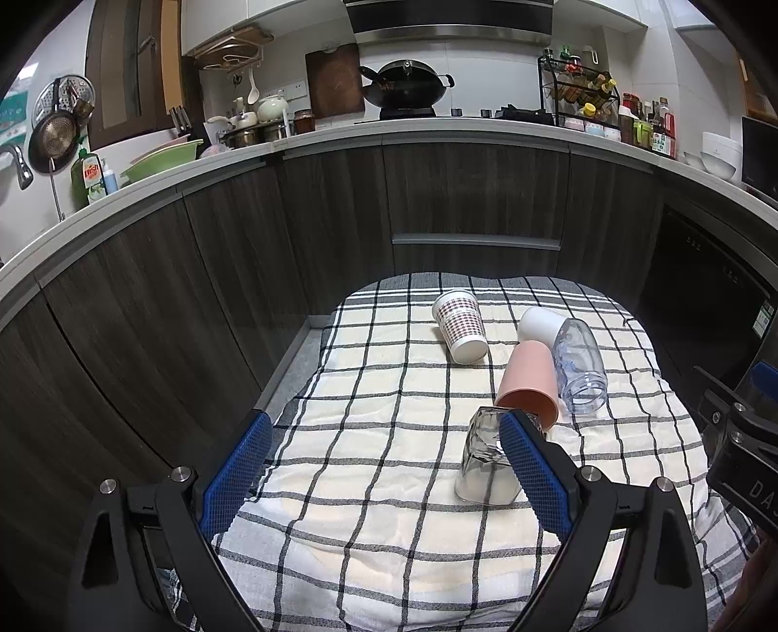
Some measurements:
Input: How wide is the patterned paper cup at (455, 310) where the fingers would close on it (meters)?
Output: About 0.060 meters
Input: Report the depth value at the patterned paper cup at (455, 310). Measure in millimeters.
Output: About 415 millimeters
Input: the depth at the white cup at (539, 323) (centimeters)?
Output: About 37.9 centimeters
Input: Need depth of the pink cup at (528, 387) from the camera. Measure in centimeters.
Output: About 27.5 centimeters
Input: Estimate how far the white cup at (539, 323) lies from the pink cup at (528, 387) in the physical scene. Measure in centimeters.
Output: About 14.3 centimeters
